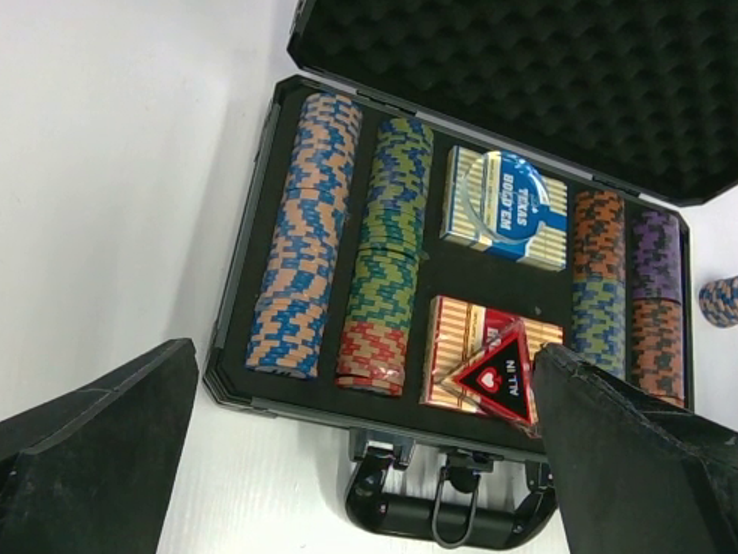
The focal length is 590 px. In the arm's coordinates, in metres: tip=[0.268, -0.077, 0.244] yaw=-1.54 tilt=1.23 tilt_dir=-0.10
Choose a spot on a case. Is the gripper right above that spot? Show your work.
Case: pixel (647, 57)
Going straight down, the gripper lands at: (232, 431)
Error right in the image ≈ 0.216 m
Error up in the image ≈ 0.218 m
Image right, in the arm's axes = (cos(yaw), sin(yaw)) = (cos(-1.54), sin(-1.54)) = (0.031, -1.000)
Image up, in the arm's axes = (-sin(yaw), cos(yaw)) = (1.000, 0.031)
Move = error right * image right + error up * image up = 0.216 * (0.031, -1.000) + 0.218 * (1.000, 0.031) = (0.225, -0.209) m
New position = tip + move = (0.268, -0.077) + (0.225, -0.209) = (0.493, -0.286) m
Distance to move = sqrt(0.225^2 + (-0.209)^2) = 0.307 m
Lined up (within 0.02 m)? 0.307 >= 0.02, so no
